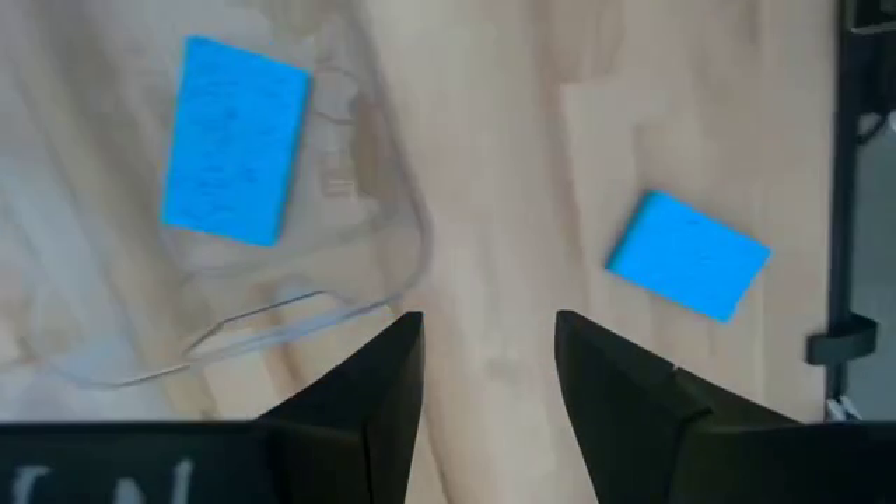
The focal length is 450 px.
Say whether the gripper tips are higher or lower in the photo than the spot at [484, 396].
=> The gripper tips are higher in the photo.
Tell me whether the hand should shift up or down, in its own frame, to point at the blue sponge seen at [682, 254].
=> Move down.
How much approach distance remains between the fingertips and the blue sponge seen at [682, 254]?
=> Close to 19.8 cm.
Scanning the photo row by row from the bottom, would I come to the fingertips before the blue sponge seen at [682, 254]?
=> Yes.
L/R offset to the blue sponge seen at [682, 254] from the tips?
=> 14.9 cm right.
